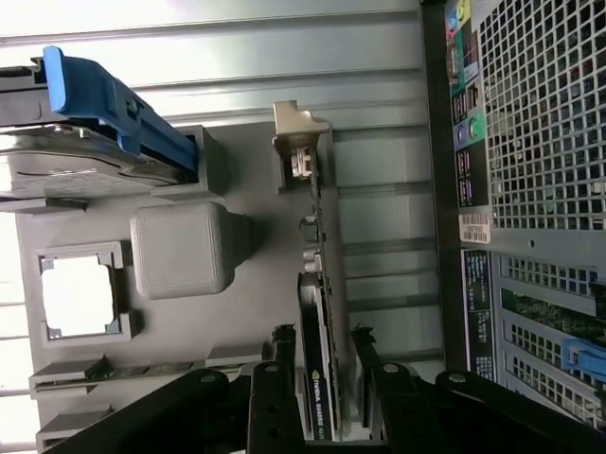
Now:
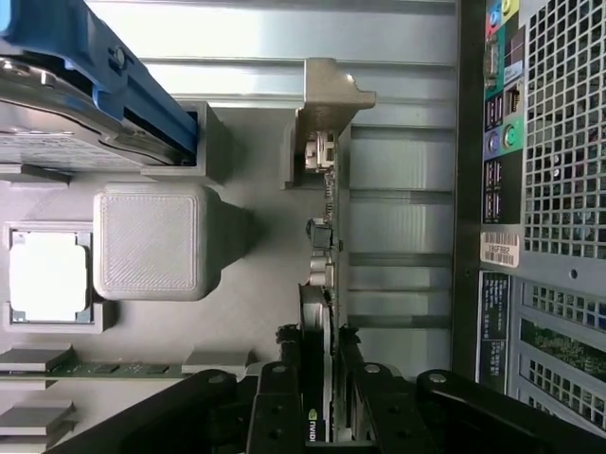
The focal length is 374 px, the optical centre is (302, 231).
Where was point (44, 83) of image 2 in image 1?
[82, 137]
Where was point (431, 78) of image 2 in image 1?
[402, 81]
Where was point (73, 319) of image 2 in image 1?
[103, 330]
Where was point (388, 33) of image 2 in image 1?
[358, 44]
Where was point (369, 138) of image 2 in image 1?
[351, 140]
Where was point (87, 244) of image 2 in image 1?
[109, 263]
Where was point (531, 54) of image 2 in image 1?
[484, 55]
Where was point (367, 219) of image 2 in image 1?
[357, 214]
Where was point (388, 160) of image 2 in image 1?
[370, 158]
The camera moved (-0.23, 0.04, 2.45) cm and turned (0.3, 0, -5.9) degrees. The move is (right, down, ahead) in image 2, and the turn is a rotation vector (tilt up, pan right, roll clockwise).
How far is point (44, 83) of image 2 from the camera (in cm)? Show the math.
Match in image 1: (82, 137)
Lens distortion: small
With the camera's turn undone = (82, 137) rotated by (-0.3, 0, 5.9) degrees = (93, 117)
Parallax in x = 93 − 44 = 49 px
Pixels from centre = 93 − 302 = -209 px
Depth = (focal length × move right − pixels from centre × move ahead) / parallax = (374 × (-0.23) − (-209) × 2.45) / 49 = (-86.02 − (-512.05)) / 49 = 426.03 / 49 = 8.7 cm
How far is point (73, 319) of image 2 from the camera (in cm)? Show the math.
Match in image 1: (103, 330)
Lens distortion: small
With the camera's turn undone = (103, 330) rotated by (-0.3, 0, 5.9) degrees = (94, 311)
Parallax in x = 94 − 73 = 21 px
Pixels from centre = 94 − 302 = -208 px
Depth = (focal length × move right − pixels from centre × move ahead) / parallax = (374 × (-0.23) − (-208) × 2.45) / 21 = (-86.02 − (-509.6)) / 21 = 423.58 / 21 = 20.2 cm
